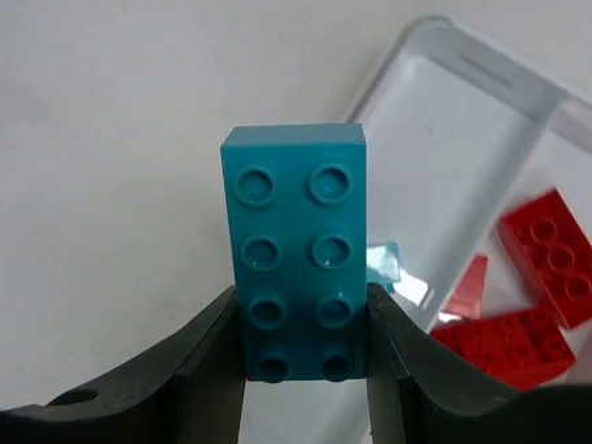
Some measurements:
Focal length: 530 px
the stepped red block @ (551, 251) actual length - 62 millimeters
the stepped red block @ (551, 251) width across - 36 millimeters
